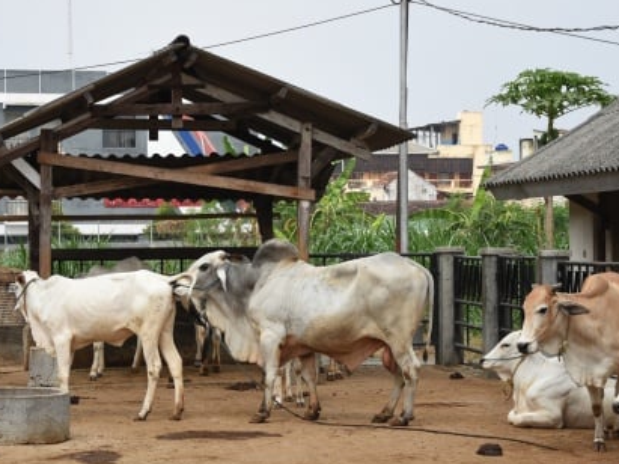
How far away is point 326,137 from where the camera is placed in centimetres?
1870

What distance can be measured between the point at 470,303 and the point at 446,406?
3946 millimetres

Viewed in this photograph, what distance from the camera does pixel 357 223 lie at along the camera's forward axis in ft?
119

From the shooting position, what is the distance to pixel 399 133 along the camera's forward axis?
19295mm

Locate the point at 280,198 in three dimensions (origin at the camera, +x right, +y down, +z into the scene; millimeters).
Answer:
(-342, -405, 19189)

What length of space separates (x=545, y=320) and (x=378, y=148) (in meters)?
7.83

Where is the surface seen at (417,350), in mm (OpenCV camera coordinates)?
(1456, 1588, 21544)

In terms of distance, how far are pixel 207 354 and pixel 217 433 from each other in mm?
5702

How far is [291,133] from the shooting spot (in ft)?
66.2

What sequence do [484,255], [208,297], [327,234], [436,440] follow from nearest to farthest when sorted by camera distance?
[436,440] < [208,297] < [484,255] < [327,234]

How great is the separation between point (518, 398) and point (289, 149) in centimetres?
635

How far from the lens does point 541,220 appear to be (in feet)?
125

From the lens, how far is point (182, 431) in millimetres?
13929

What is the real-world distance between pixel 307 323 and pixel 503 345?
1.81 m

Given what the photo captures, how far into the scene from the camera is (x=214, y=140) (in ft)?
247

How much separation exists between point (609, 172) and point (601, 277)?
343 centimetres

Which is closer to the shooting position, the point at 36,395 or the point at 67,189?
the point at 36,395

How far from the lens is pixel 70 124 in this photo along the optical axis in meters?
18.0

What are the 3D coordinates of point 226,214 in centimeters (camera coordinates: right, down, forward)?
(-112, -23, 2165)

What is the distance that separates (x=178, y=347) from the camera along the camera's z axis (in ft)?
66.6

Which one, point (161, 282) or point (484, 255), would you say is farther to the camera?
point (484, 255)

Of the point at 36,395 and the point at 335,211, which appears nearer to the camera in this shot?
the point at 36,395

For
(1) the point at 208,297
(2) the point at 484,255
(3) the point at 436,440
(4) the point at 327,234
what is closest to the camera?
(3) the point at 436,440
